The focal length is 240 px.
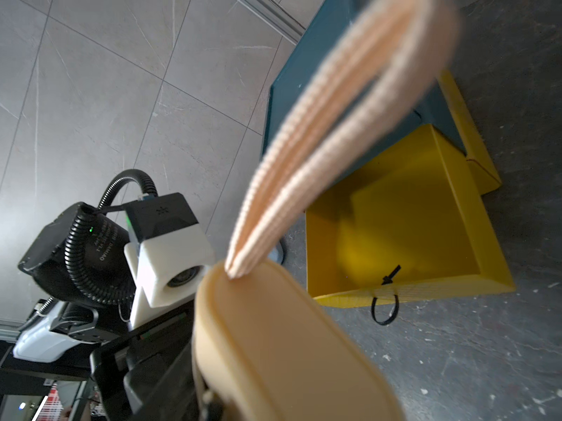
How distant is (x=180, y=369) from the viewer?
0.224 feet

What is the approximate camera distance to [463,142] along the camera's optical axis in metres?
0.258

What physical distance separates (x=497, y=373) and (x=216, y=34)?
81.0 centimetres

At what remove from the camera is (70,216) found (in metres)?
0.171

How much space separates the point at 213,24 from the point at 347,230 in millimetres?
630

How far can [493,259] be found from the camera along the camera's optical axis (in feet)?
0.625

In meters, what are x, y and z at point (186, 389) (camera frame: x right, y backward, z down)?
(-0.027, -0.066, 0.047)

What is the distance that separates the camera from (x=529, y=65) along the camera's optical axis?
0.303 m

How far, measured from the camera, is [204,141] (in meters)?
0.686

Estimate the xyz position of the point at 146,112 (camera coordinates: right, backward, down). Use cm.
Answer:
(-36.2, -61.3, -24.4)

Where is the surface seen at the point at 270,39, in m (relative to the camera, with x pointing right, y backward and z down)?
(-0.034, -0.689, -0.466)

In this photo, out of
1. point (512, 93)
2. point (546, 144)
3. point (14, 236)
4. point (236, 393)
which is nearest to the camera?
point (236, 393)

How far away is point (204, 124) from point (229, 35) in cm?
23.4

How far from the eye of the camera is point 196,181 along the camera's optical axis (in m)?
0.702

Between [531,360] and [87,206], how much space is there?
40.2 centimetres

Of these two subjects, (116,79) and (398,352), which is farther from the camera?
(116,79)

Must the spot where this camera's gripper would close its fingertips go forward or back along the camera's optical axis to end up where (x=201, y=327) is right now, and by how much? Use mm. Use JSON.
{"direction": "back", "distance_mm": 28}

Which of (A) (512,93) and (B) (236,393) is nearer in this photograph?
(B) (236,393)

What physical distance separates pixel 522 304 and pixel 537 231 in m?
0.069

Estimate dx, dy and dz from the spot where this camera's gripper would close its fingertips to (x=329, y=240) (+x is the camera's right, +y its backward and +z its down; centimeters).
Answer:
(7.7, -26.4, -0.9)

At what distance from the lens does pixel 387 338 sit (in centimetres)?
33.9

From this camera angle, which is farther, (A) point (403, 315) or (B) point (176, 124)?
(B) point (176, 124)

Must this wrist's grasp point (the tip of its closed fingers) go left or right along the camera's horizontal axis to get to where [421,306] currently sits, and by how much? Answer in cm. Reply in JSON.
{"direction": "right", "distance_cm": 18.5}

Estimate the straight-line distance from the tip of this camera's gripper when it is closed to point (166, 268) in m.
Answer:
0.054

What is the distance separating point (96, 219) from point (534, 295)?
1.297 feet

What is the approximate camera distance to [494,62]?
33.8 centimetres

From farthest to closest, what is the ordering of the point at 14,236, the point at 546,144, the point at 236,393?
the point at 14,236 > the point at 546,144 > the point at 236,393
